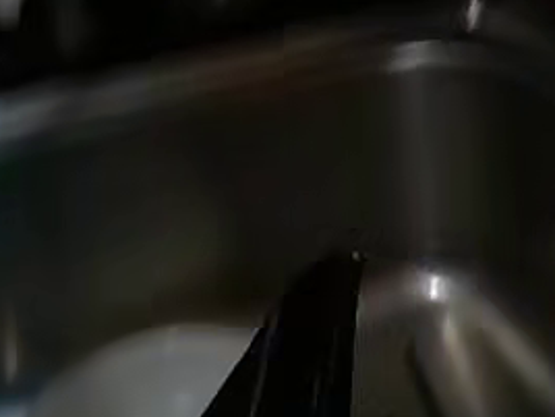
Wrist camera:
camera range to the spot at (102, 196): 0.533 meters.
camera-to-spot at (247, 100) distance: 0.530 meters.
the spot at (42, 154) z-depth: 0.517 meters.
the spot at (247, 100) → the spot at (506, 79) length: 0.160 meters.
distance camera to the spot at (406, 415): 0.511 meters.
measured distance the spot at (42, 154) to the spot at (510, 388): 0.309 meters.
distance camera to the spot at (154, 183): 0.538 meters.
